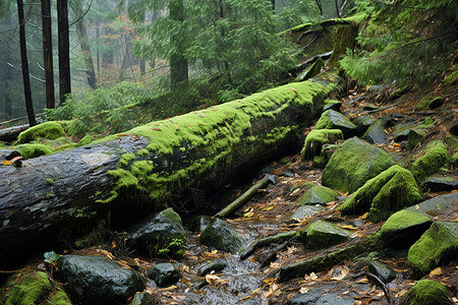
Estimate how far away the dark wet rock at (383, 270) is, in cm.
287.3
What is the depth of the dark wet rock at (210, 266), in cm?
415.2
